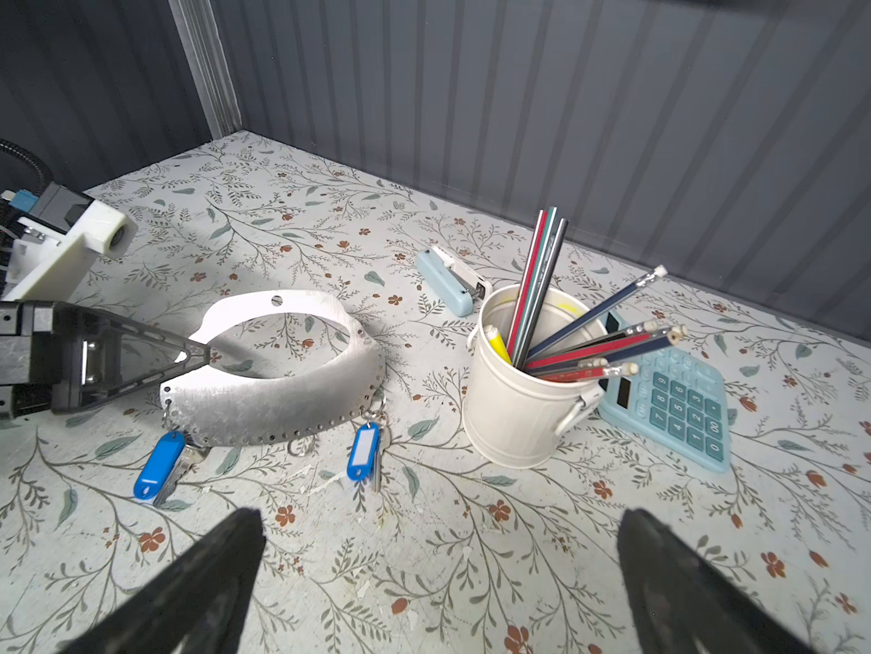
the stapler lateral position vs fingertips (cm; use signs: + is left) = -2.0
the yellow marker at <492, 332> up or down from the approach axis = down
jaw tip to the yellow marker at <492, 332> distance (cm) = 18.4
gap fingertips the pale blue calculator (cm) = 33.3
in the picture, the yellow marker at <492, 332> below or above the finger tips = above
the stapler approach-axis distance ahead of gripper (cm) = 33.5
